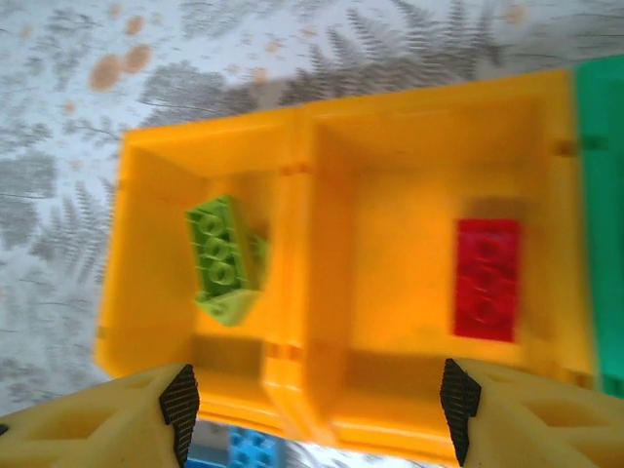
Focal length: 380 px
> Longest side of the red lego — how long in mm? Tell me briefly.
I'd put the red lego at 63 mm.
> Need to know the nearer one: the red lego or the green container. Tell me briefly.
Should be the green container.
